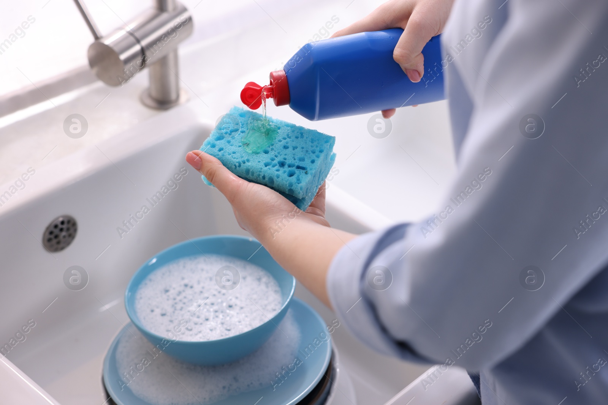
Width-wise, the light blue bowl comes in at 17.3 cm.
Tip to tip, the red flip cap measures about 4.6 cm.
The true width of the blue detergent bottle at (348, 77) is 7.2 cm.
